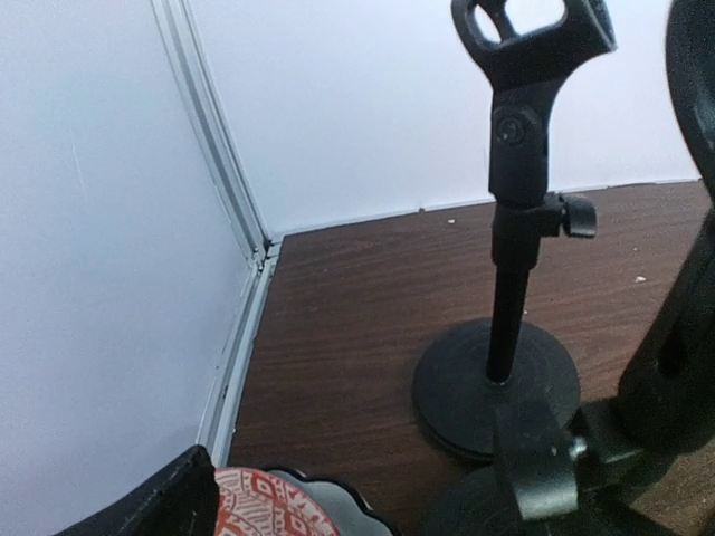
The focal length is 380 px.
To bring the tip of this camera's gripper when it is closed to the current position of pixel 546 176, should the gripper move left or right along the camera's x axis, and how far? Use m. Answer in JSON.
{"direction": "right", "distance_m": 0.067}

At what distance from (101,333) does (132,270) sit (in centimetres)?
6.2

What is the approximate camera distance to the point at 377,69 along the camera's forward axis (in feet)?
1.23

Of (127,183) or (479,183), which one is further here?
(479,183)

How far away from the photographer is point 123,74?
0.24 meters

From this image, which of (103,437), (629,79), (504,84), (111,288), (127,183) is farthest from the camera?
(629,79)

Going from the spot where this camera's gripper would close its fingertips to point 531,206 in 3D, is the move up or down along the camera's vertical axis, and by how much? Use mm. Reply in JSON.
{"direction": "up", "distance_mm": 81}

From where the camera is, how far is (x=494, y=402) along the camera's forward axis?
215mm

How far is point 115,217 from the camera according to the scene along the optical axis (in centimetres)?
23.5

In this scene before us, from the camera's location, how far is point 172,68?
0.33m

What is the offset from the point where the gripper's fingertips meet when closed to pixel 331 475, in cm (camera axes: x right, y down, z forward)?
(-2.4, 7.0, 12.2)

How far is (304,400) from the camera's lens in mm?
266

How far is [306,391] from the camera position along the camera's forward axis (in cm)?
27.2

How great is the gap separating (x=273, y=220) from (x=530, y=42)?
17.09 inches

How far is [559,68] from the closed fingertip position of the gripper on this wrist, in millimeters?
132

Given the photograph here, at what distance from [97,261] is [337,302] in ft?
0.69

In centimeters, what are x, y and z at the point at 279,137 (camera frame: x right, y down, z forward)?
(-10.4, -16.9, 41.9)

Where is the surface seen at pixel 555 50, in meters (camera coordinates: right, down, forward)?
(0.055, -0.067, 0.087)

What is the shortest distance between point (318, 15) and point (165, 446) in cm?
43.0

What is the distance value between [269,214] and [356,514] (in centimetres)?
40.2

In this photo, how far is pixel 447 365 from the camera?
0.24 m

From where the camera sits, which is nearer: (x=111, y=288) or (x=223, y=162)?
(x=111, y=288)

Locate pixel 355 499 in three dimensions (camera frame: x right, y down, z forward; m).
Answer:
(-0.006, 0.106, 0.161)

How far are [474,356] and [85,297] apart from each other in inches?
10.23

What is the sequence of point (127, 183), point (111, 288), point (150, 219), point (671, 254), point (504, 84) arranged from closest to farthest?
point (504, 84), point (111, 288), point (127, 183), point (150, 219), point (671, 254)

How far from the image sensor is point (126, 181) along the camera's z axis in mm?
251
